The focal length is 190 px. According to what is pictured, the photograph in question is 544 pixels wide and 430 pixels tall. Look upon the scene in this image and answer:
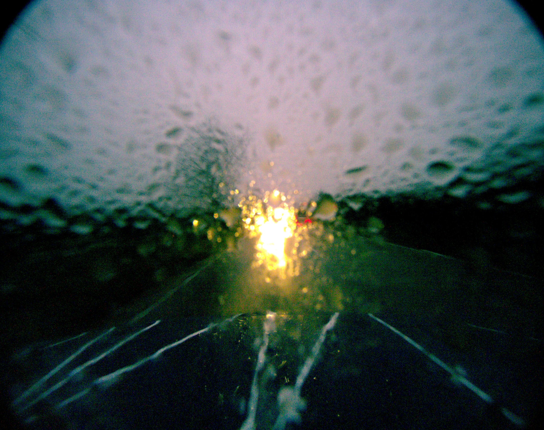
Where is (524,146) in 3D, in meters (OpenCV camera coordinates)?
(11.70, -3.28, 8.90)

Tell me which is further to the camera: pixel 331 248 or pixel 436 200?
pixel 436 200

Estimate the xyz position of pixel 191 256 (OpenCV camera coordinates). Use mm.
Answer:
(-3654, 1752, 8571)

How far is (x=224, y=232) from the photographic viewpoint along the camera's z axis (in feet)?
71.9

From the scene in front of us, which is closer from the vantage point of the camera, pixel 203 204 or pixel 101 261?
pixel 101 261

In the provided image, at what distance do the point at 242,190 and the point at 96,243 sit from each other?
18866 mm

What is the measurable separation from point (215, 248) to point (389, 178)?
956cm

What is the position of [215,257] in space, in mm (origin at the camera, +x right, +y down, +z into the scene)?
(-2492, 1718, 8192)

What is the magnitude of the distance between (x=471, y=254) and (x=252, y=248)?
9.45 metres

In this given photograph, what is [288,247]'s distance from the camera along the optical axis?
9702mm

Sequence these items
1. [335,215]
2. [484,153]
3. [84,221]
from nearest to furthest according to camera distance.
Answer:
[484,153], [84,221], [335,215]

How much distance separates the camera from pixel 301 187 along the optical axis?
2481 mm

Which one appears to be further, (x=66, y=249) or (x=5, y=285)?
(x=66, y=249)

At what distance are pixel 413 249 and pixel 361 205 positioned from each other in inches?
595

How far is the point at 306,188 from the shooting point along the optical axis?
9.25ft

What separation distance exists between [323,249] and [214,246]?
600cm

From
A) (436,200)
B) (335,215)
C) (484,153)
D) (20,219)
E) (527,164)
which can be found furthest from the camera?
(335,215)

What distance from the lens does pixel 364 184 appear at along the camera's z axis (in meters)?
2.38

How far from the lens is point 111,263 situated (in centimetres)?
957

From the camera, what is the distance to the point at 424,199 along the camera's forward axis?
1390 cm

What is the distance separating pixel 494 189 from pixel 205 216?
1988cm

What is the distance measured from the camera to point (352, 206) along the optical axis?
2533cm

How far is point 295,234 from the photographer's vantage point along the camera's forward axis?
16083mm
